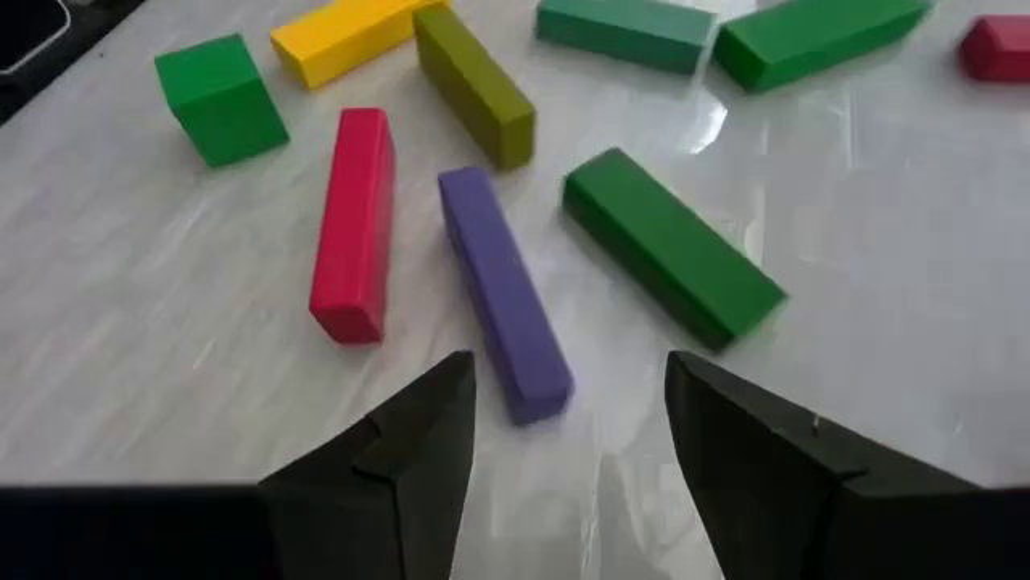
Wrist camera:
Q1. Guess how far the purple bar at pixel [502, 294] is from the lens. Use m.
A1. The purple bar at pixel [502, 294] sits about 0.144 m away.

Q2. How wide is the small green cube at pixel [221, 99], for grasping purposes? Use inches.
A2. I'd put it at 1.2 in.

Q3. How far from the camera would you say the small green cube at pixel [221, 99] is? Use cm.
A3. Somewhere near 18.1 cm.

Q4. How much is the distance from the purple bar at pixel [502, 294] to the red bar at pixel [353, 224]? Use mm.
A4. Roughly 49 mm in a straight line.

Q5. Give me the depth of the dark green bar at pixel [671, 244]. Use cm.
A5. About 16.2 cm from the camera.

